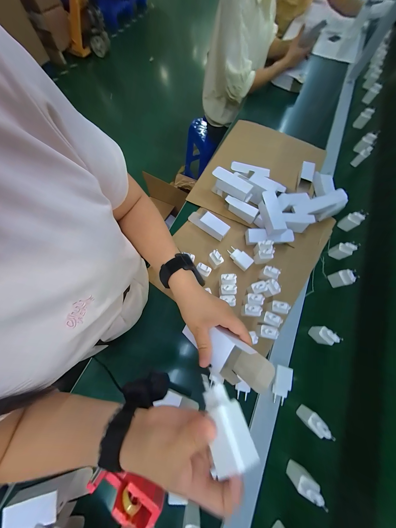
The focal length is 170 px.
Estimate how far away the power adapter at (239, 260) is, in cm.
50.5
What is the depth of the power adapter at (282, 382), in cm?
40.2
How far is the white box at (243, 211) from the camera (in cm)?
55.1
